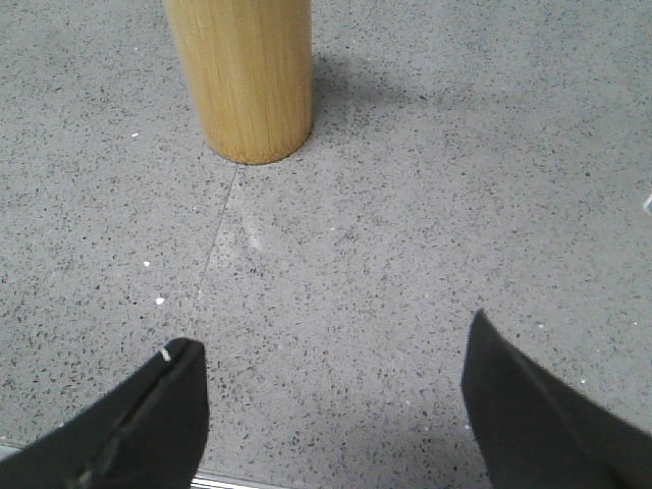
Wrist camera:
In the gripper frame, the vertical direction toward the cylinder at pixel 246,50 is up.
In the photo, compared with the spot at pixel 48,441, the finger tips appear higher.
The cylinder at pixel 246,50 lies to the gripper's left.
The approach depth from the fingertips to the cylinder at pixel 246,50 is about 0.185 meters.
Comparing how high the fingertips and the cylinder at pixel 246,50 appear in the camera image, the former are lower.
